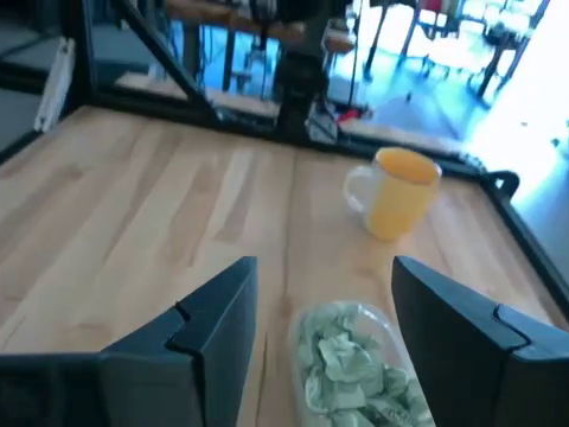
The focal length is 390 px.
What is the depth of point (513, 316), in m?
0.07
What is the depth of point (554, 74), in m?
4.05
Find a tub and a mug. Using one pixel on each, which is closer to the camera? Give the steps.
Tub: pixel (350, 355), depth ≈ 30.0 cm
Mug: pixel (397, 193), depth ≈ 46.1 cm
Depths: 30.0 < 46.1
Closer to the camera: tub
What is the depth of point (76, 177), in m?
0.50
